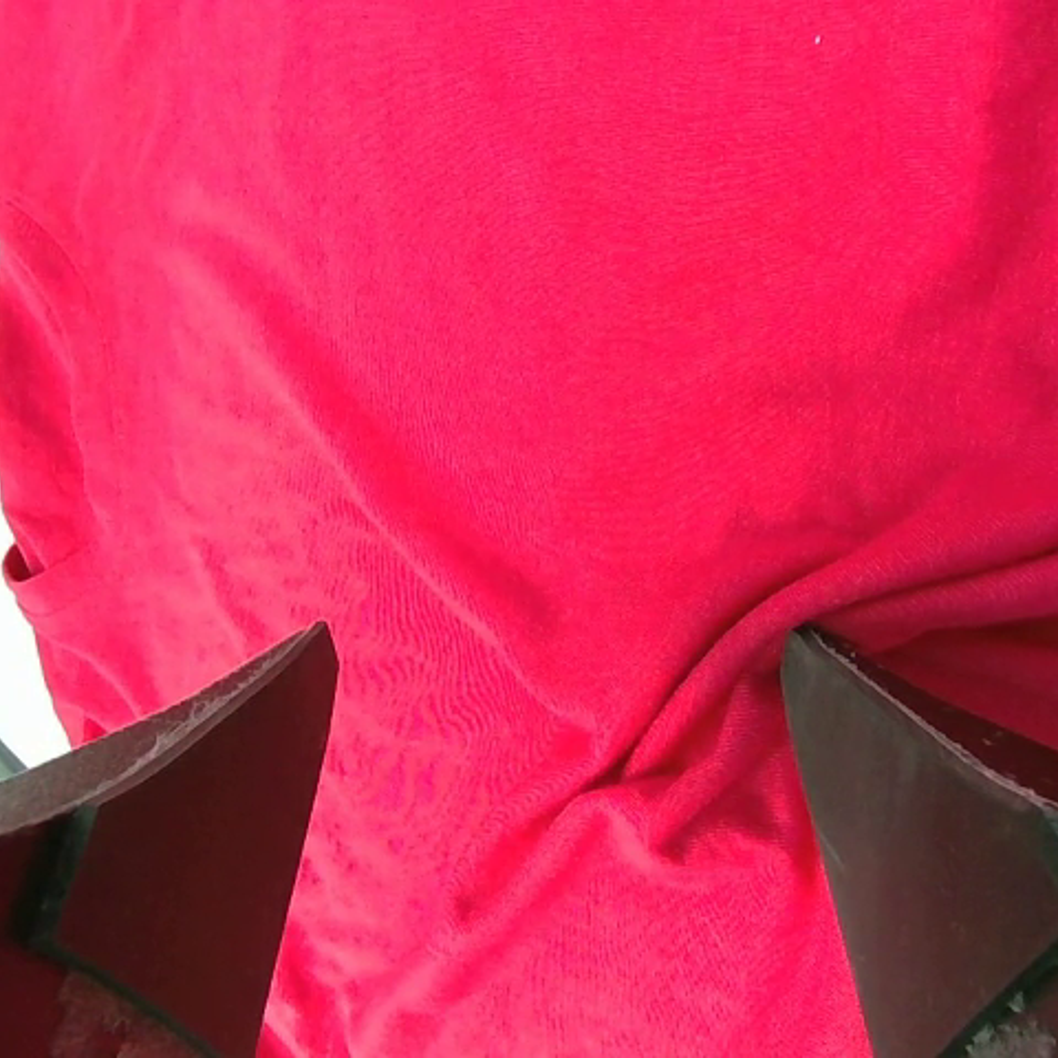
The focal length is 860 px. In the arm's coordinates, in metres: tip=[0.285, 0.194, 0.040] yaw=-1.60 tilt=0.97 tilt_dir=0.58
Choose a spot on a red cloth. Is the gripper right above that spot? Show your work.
Red cloth: pixel (565, 351)
Going straight down, the gripper lands at: (653, 621)
Error right in the image ~ -0.023 m
Error up in the image ~ 0.054 m
Image right, in the arm's axes = (cos(yaw), sin(yaw)) = (cos(-1.60), sin(-1.60)) = (-0.029, -1.000)
Image up, in the arm's axes = (-sin(yaw), cos(yaw)) = (1.000, -0.029)
Move = error right * image right + error up * image up = -0.023 * (-0.029, -1.000) + 0.054 * (1.000, -0.029) = (0.055, 0.021) m
New position = tip + move = (0.285, 0.194) + (0.055, 0.021) = (0.340, 0.215) m
Length of the move = sqrt(0.055**2 + 0.021**2) = 0.059 m
Lined up (within 0.02 m)? 0.059 >= 0.02, so no
